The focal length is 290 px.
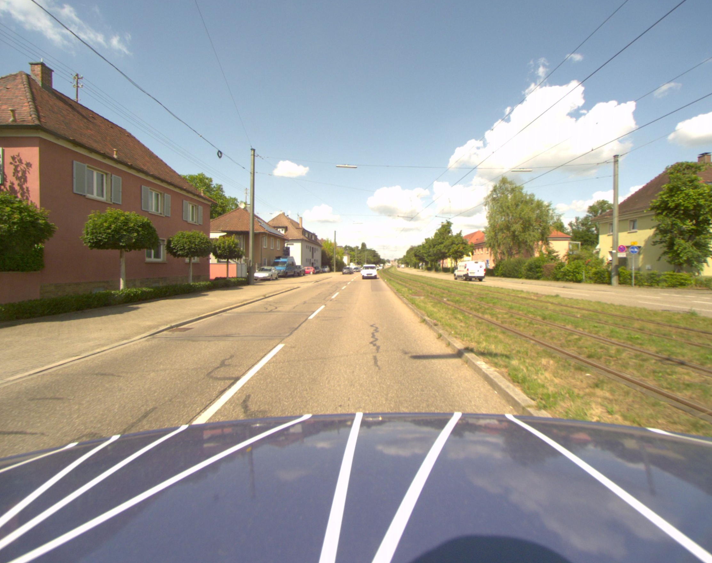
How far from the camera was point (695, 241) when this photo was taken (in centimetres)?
2010

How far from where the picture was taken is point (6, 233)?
23.8 ft

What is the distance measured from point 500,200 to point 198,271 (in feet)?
133

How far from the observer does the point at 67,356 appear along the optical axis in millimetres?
5980

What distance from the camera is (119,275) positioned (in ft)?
40.7

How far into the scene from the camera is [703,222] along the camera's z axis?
1967cm

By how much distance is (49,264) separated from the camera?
11.8 metres

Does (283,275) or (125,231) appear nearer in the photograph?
(125,231)

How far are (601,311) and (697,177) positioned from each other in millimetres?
25778

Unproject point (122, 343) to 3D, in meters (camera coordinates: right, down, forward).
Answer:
(-5.31, 1.41, 6.78)

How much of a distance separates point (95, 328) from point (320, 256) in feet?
220

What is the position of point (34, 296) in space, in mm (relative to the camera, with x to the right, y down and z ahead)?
(-12240, 560, 11303)

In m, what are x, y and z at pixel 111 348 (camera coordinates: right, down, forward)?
(-5.32, 1.44, 6.50)

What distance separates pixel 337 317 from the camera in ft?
32.2

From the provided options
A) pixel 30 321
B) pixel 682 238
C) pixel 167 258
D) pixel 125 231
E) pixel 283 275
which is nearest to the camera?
pixel 30 321

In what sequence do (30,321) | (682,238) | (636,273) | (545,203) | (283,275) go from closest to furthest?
1. (30,321)
2. (682,238)
3. (636,273)
4. (283,275)
5. (545,203)

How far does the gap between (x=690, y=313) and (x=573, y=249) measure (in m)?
29.5

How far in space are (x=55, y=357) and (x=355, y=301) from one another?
32.8 ft

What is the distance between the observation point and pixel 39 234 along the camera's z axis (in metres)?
8.16

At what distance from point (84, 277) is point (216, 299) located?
554cm

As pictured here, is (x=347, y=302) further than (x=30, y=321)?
Yes

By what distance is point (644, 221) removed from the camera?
25350mm

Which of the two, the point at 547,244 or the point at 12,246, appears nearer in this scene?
the point at 12,246
